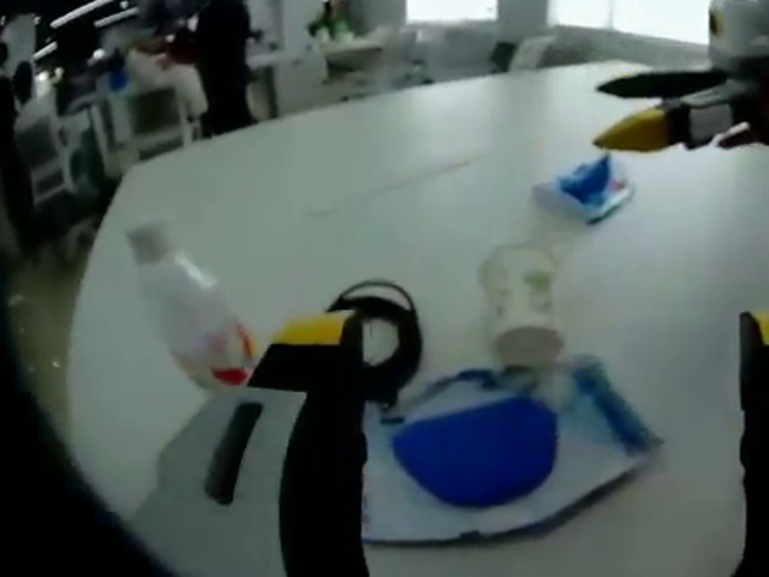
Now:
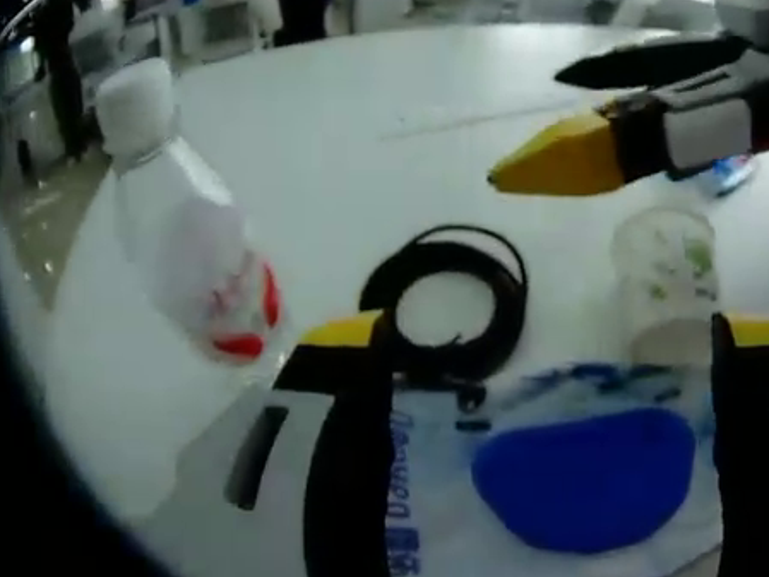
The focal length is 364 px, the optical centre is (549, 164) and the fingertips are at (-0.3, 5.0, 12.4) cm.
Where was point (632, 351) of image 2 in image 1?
[501, 358]
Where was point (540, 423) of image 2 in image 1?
[440, 415]
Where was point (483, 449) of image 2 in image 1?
[401, 435]
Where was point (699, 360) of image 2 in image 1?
[555, 359]
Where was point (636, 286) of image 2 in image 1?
[493, 309]
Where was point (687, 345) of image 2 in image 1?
[537, 348]
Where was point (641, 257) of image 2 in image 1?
[494, 288]
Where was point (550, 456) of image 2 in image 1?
[447, 435]
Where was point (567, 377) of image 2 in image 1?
[456, 380]
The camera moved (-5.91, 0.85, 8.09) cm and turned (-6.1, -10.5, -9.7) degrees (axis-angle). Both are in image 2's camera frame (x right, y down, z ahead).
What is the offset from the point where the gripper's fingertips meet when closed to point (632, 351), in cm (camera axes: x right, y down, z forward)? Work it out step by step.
In image 1: (501, 358)
Lens distortion: too large to triangulate
Depth by eye ~ 17.7 cm
Right of the camera ~ 4.6 cm
Down from the camera ~ 10.3 cm
From the fingertips = (right, down, depth) - fingertips = (4.6, 10.3, 17.7) - (-0.3, 5.0, 12.4) = (4.9, 5.3, 5.3) cm
Between the fingers? no
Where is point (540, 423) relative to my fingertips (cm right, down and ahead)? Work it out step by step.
In image 1: (440, 415)
Lens distortion: too large to triangulate
Depth by eye ~ 14.9 cm
Right of the camera ~ -0.4 cm
Down from the camera ~ 13.0 cm
From the fingertips = (right, down, depth) - fingertips = (-0.4, 13.0, 14.9) - (-0.3, 5.0, 12.4) = (-0.1, 8.0, 2.5) cm
Between the fingers? no
